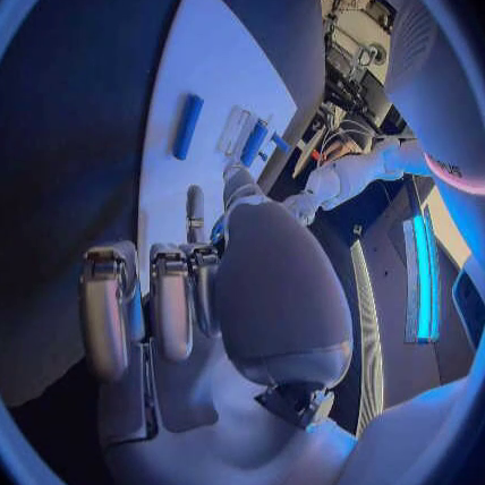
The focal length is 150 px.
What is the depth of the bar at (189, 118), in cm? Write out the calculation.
Actual size ≈ 4.9 cm
Opposite edges: (177, 157), (196, 97)
Apparent size = √((196 - 177)² + (157 - 97)²) = 63 px
Distance = focal length × actual size / apparent size = 150 × 4.9 / 63 = 11.7 cm
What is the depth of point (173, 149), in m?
0.145
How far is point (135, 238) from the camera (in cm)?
18.0
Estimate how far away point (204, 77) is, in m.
0.115
